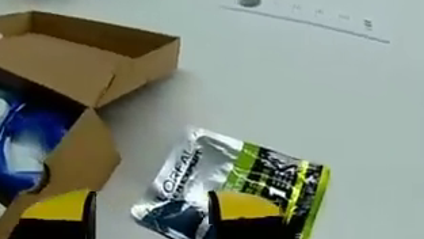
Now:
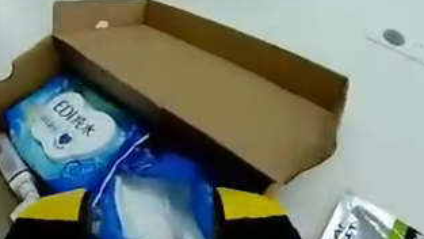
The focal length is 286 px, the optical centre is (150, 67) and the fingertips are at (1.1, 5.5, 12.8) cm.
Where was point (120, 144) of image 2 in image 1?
[7, 114]
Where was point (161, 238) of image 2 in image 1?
[32, 166]
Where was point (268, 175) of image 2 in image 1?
[85, 104]
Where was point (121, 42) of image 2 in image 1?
[10, 46]
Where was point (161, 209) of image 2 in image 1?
[35, 150]
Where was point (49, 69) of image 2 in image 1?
out of view
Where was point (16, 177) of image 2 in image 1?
out of view
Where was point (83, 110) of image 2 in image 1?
out of view
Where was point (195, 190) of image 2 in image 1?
[51, 130]
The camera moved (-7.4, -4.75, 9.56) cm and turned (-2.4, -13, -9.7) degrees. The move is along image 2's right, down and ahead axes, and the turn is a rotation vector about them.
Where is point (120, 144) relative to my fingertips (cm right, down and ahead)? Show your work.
Same point in image 1: (7, 114)
Lens distortion: noticeable, but triangulation still works here
With the camera's turn undone = (7, 114) rotated by (2.4, 13, 9.7) degrees = (77, 81)
Parallax in y = 81 - 144 = -63 px
Pixels from centre = 81 - 67 = 14 px
Depth = (focal length × move down - pixels from centre × move ahead) / parallax = (286 × (-4.75) - 14 × 9.56) / (-63) = (-1358.5 - 133.84) / (-63) = -1492.34 / (-63) = 23.7 cm
Right of the camera = (x - centre x) × depth / focal length = (120 - 150) × 23.7 / 286 = -2.5 cm
Down from the camera = (y - centre y) × depth / focal length = (144 - 67) × 23.7 / 286 = 6.4 cm
From the fingertips = (right, down, depth) - fingertips = (-2.5, 6.4, 23.7) - (1.1, 5.5, 12.8) = (-3.6, 0.9, 10.9) cm
Would closing now pinch that exact spot? no
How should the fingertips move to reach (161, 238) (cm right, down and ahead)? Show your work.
Same point in image 1: (32, 166)
Lens distortion: too large to triangulate
Estimated depth ≈ 16.6 cm
Right of the camera ≈ 0.7 cm
Down from the camera ≈ 11.4 cm
From the fingertips = (right, down, depth) - fingertips = (0.7, 11.4, 16.6) - (1.1, 5.5, 12.8) = (-0.4, 5.9, 3.8) cm
Would closing now pinch that exact spot? no
